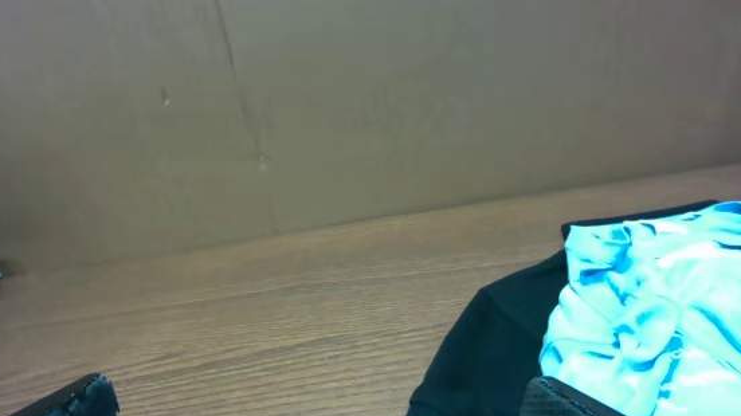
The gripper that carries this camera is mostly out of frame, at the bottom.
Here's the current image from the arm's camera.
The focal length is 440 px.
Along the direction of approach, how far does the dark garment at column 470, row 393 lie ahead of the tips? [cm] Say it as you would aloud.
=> sixteen centimetres
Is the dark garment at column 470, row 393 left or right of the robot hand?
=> right
